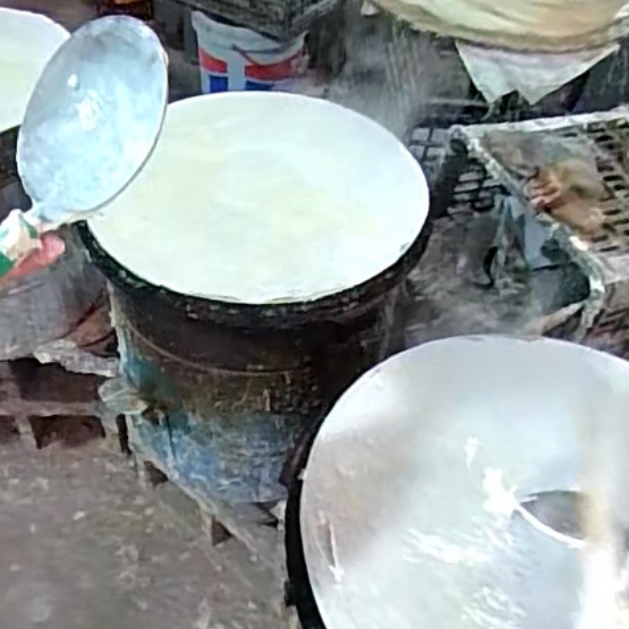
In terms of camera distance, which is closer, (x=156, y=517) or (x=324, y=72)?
(x=156, y=517)

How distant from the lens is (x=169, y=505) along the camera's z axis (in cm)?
150.6

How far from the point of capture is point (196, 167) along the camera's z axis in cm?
86.3

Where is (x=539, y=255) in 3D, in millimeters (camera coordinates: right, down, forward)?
(307, -82, 1045)

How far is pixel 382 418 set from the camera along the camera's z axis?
0.641 m

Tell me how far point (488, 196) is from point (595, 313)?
0.971 feet

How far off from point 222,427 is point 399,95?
637 millimetres

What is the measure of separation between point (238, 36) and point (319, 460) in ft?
5.087

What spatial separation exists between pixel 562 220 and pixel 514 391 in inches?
11.84

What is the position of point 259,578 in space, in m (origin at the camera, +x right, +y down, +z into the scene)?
(-0.107, 0.507, 1.428)

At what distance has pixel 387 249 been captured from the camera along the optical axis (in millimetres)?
783

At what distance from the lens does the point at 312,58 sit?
198.9 centimetres

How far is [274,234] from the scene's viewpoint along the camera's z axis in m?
0.793

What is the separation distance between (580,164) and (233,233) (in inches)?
17.43

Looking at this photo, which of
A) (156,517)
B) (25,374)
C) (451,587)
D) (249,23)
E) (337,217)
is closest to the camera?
(451,587)

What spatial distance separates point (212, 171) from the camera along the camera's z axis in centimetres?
86.0

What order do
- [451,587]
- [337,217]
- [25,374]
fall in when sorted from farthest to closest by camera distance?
[25,374] → [337,217] → [451,587]

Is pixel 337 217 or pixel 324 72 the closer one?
pixel 337 217

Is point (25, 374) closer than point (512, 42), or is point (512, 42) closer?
point (512, 42)

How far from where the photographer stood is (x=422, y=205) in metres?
0.821

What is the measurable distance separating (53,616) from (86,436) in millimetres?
363

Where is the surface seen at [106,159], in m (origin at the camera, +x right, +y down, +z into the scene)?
(-0.120, -0.089, 0.412)

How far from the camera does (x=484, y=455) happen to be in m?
0.616
